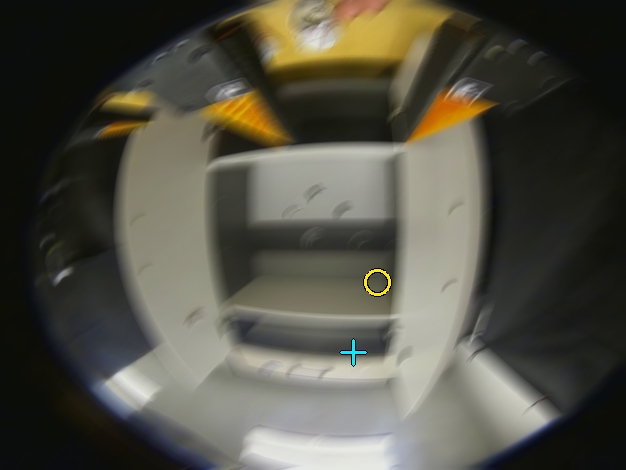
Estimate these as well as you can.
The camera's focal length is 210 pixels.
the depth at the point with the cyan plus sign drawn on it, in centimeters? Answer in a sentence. The point with the cyan plus sign drawn on it appears at a camera distance of 52.3 cm.
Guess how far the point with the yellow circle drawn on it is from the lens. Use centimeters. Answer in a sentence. Measured from the camera, the point with the yellow circle drawn on it is 67.5 cm away.
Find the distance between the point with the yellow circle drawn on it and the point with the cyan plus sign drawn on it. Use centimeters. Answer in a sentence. Measured point to point, the point with the yellow circle drawn on it and the point with the cyan plus sign drawn on it are 28.3 cm apart.
